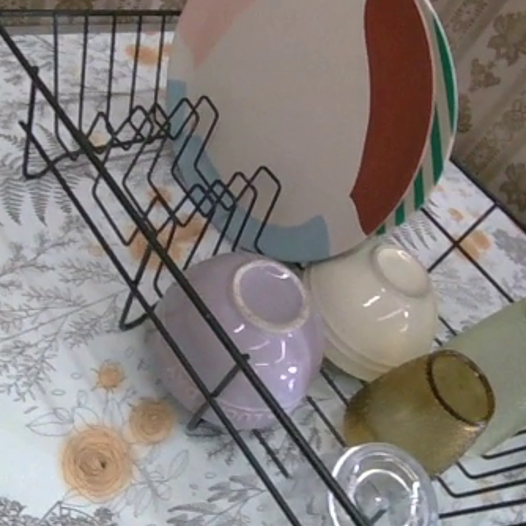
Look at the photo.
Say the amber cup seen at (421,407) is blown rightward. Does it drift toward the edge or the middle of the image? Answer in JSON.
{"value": "the edge"}
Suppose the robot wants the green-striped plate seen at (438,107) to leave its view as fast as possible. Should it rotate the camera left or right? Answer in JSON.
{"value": "left"}
